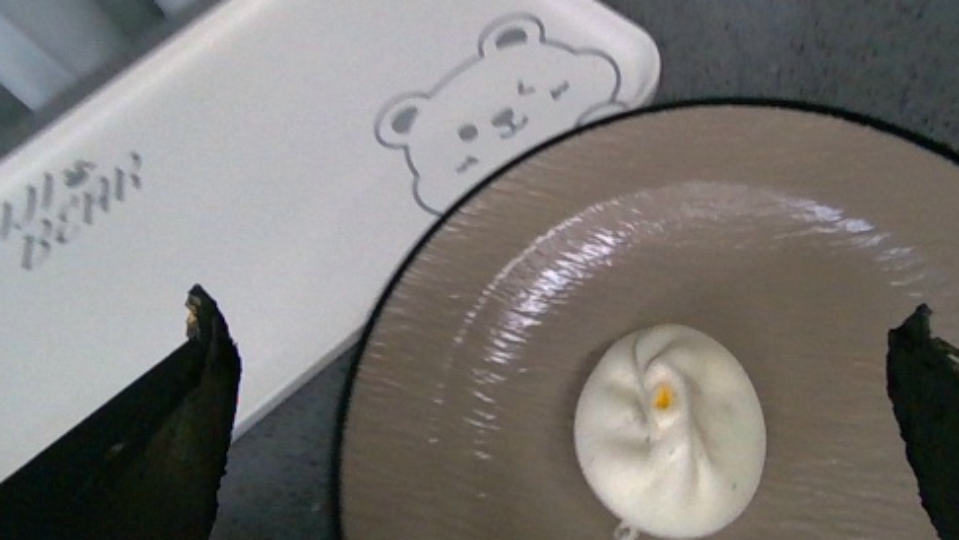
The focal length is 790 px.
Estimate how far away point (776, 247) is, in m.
0.256
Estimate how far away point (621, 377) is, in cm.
22.5
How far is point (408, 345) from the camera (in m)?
0.260
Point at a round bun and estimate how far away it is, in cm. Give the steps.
Location: (668, 432)
Endpoints: (670, 324), (670, 539)
Size in pixels = 539 - 324 = 215 px
True size ~ 5.8 cm
Distance from the camera = focal length * true size / size in pixels = 790 * 5.8 / 215 = 21.3 cm
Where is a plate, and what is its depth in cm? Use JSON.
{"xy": [837, 213], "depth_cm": 24.8}
